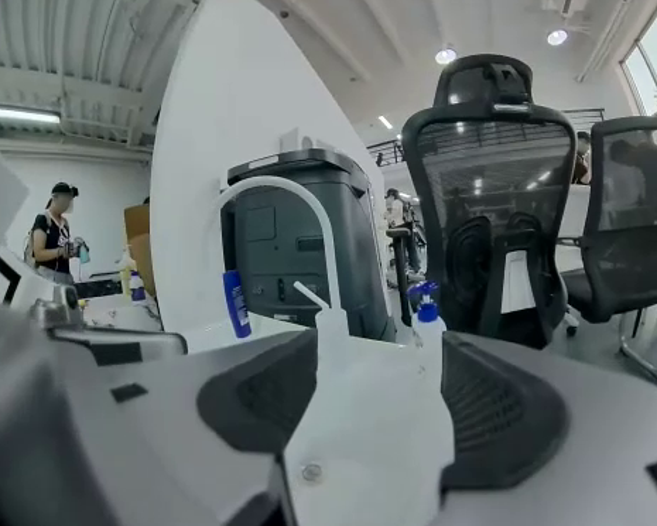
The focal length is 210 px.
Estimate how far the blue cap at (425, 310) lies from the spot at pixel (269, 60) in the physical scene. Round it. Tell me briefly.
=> Looks like 2.6m.
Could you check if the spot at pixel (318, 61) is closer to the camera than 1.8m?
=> no
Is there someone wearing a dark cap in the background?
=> Yes, on the left side.
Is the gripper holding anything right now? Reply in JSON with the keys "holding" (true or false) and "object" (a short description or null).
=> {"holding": true, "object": "white bottle"}
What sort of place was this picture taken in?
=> It looks like an indoor workspace with a high ceiling, white walls and office chairs.
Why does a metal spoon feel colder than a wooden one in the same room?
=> Metal conducts heat away from your hand faster than wood does, so it feels colder even at the same temperature.
